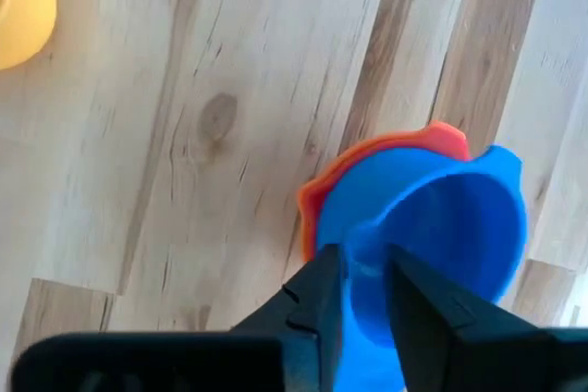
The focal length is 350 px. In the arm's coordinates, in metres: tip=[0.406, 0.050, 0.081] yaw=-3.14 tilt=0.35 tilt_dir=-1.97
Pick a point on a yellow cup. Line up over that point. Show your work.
Yellow cup: pixel (15, 22)
Going straight down, the gripper lands at: (327, 223)
Error right in the image ~ -0.132 m
Error up in the image ~ 0.087 m
Image right, in the arm's axes = (cos(yaw), sin(yaw)) = (cos(-3.14), sin(-3.14)) = (-1.000, -0.002)
Image up, in the arm's axes = (-sin(yaw), cos(yaw)) = (0.002, -1.000)
Move = error right * image right + error up * image up = -0.132 * (-1.000, -0.002) + 0.087 * (0.002, -1.000) = (0.132, -0.087) m
Goal = tip + move = (0.406, 0.050) + (0.132, -0.087) = (0.538, -0.037) m
Distance to move = sqrt(0.132**2 + (-0.087)**2) = 0.158 m
Already lined up (within 0.02 m)? 0.158 >= 0.02, so no
